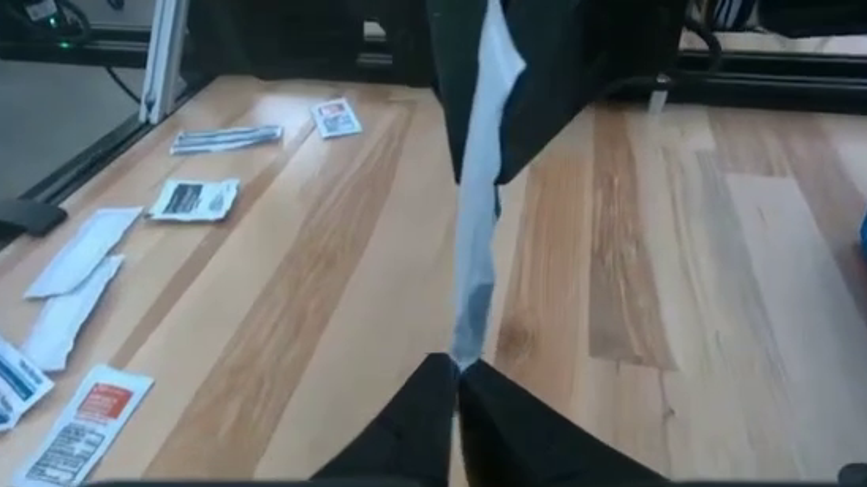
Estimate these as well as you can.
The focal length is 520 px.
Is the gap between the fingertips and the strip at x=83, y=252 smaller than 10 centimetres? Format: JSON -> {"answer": false}
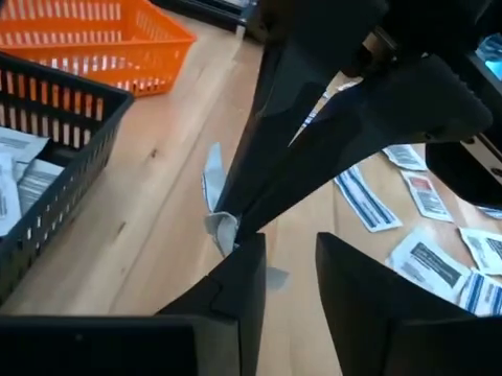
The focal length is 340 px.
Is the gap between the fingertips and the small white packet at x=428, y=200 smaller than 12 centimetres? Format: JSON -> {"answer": false}
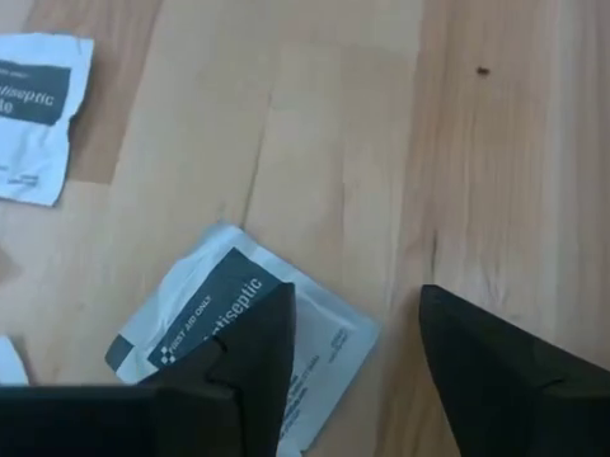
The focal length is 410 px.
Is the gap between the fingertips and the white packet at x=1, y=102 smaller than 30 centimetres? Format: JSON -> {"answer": true}
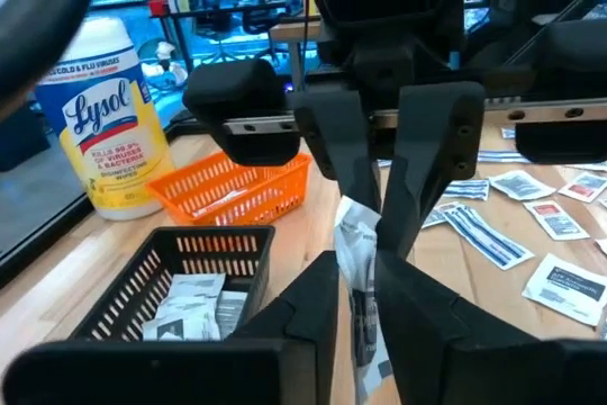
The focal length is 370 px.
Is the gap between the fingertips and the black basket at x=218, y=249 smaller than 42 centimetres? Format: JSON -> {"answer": true}
